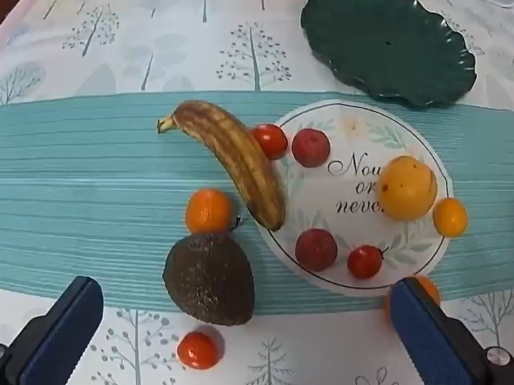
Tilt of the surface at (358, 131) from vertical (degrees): 88 deg
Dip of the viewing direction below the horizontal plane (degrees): 63 deg
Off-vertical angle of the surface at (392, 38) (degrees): 89 deg
